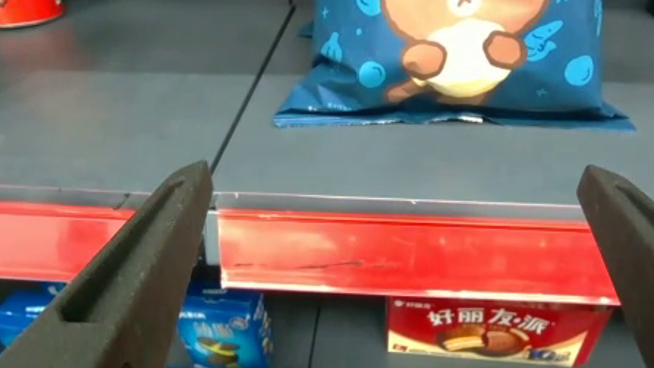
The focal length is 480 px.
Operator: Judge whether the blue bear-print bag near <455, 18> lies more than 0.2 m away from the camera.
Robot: yes
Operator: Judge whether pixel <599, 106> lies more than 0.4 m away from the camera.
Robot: no
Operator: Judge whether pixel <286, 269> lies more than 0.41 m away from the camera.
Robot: no
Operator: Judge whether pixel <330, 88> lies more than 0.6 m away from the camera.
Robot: no
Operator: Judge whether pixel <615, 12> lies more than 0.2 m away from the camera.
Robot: yes
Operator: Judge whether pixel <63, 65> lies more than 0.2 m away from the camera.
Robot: yes
